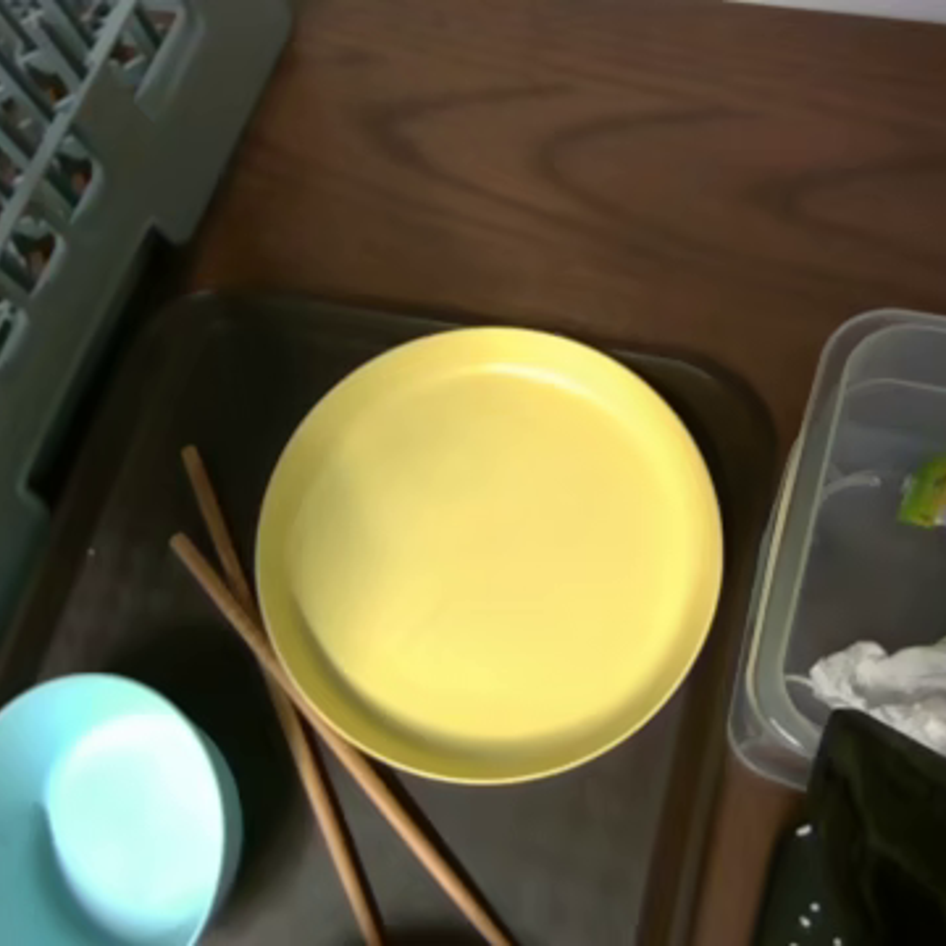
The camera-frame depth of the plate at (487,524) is 35.9 cm.
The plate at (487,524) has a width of 18.7 cm.
